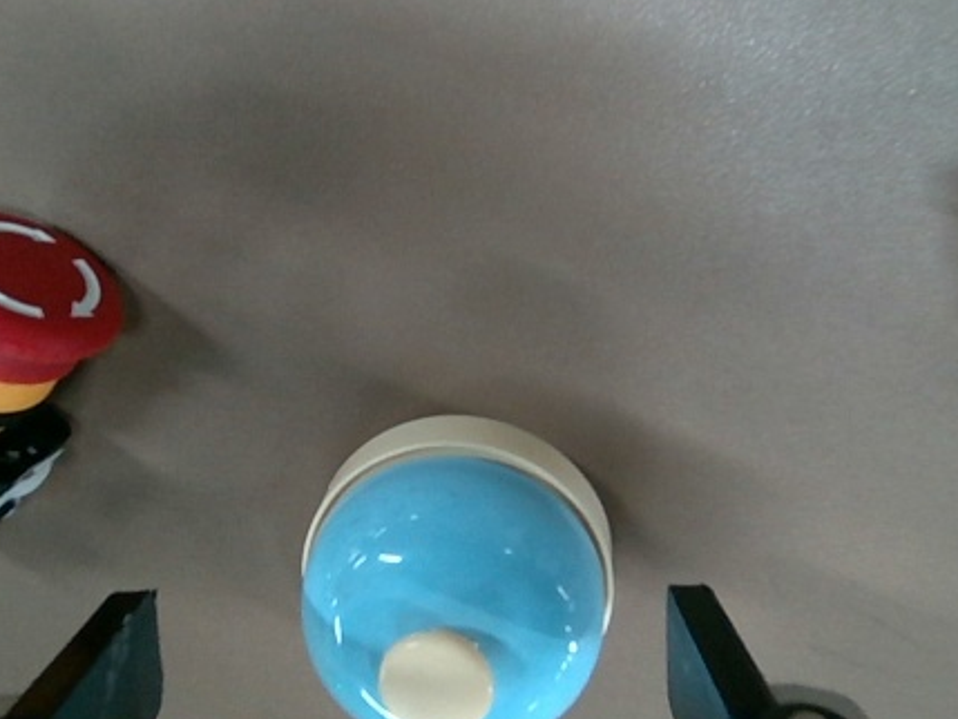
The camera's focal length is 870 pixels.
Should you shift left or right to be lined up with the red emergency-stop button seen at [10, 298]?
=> To reach the red emergency-stop button seen at [10, 298], the hand has to go left.
